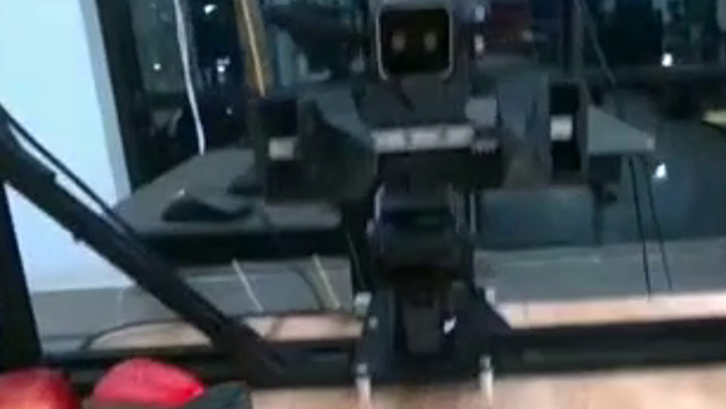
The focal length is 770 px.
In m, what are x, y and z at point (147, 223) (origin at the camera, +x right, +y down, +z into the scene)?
(-0.280, 0.028, 1.062)

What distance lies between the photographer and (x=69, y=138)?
3486mm

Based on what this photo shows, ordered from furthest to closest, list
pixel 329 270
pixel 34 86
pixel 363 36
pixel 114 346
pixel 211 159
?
pixel 34 86
pixel 211 159
pixel 329 270
pixel 114 346
pixel 363 36

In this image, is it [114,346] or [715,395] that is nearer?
[715,395]

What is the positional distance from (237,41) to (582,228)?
1.783 metres

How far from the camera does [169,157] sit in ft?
12.407

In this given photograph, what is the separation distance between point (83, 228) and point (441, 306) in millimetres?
305

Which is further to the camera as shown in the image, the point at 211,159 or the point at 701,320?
the point at 211,159

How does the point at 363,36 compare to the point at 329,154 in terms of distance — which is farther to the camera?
the point at 363,36

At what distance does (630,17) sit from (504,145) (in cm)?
330.3

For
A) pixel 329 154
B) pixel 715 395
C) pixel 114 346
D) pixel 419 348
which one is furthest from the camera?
pixel 114 346

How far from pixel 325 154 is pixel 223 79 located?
131.58 inches

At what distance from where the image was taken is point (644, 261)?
10.544ft

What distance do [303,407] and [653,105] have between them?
3182 millimetres

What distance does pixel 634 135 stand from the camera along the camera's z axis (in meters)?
1.055

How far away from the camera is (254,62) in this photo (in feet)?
11.859

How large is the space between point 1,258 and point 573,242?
10.194 ft

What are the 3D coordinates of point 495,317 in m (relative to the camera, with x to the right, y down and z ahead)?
(0.130, 0.111, 0.733)

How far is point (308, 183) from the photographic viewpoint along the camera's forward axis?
428mm

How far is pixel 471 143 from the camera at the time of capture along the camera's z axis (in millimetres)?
426

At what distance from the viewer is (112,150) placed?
3588mm

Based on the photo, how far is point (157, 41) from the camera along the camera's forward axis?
367.7cm

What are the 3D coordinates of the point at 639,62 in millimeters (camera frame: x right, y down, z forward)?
(1272, -654, 3447)
